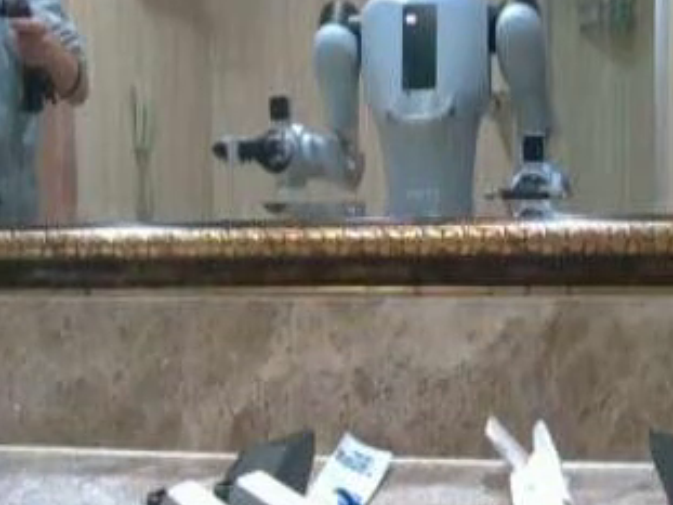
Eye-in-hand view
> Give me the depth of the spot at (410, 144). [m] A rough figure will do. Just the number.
1.50
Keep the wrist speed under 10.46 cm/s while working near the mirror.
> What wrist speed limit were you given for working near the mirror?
The wrist speed has to stay under 10.46 cm/s.
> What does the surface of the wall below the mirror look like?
Mottled brown, like marble
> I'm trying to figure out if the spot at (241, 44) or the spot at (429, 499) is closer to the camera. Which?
spot at (429, 499)
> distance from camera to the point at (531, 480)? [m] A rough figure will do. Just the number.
0.57
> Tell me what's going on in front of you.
You are facing a mirror with a gold and dark brown frame, and it shows a grey robot body with two arms, plus part of a person at the left. Below it is a brown stone wall and a counter, where a white and blue item, a white object and some dark gripper parts can be seen along the bottom edge.
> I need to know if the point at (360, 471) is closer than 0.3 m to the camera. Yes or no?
No.
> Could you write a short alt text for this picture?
A grey robot is reflected in a mirror above a stone counter with a few small items on it.
